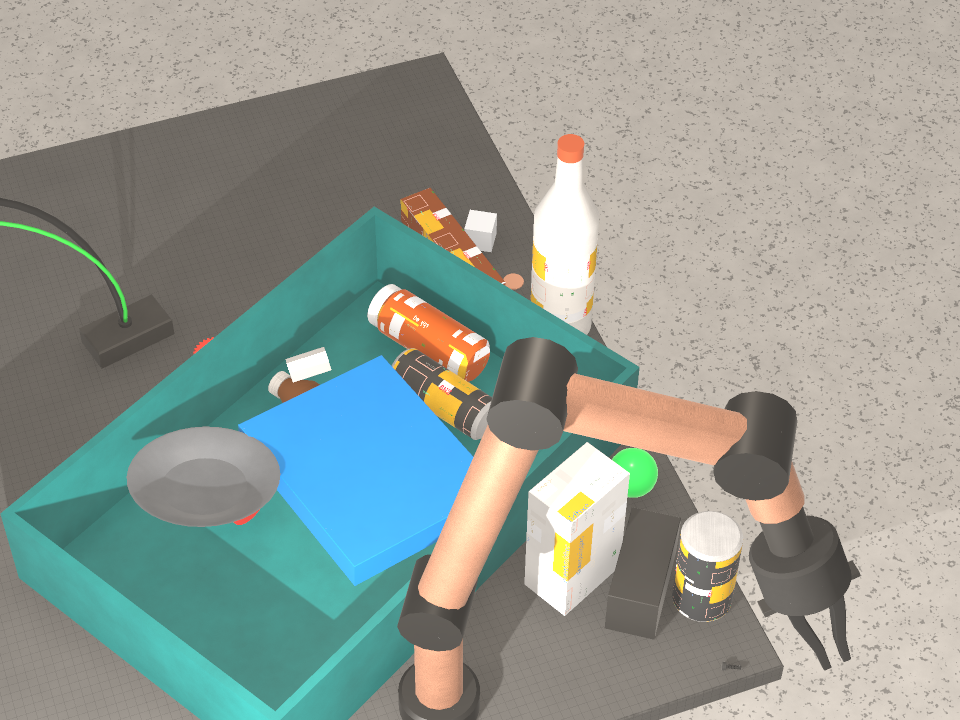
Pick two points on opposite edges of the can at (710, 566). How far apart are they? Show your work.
True size: about 6.5 cm
Endpoints: (676, 562), (737, 570)
Apparent size = sqrt((737 - 676)^2 + (570 - 562)^2) = 62 px
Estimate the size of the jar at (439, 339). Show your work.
True size: about 16.0 cm
Endpoints: (373, 298), (484, 367)
Apparent size = sqrt((484 - 373)^2 + (367 - 298)^2) = 131 px
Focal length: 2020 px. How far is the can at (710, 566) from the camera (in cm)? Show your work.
Depth = focal length * true size / apparent size = 2020 * 6.5 / 62 = 211.8 cm
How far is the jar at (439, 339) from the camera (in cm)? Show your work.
Depth = focal length * true size / apparent size = 2020 * 16.0 / 131 = 246.7 cm
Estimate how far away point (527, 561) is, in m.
2.195
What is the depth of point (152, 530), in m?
2.273
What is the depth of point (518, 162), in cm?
399.2
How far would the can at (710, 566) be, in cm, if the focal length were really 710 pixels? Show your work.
Depth = focal length * true size / apparent size = 710 * 6.5 / 62 = 74.4 cm
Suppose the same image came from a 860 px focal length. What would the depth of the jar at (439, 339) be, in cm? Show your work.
Depth = focal length * true size / apparent size = 860 * 16.0 / 131 = 105.0 cm
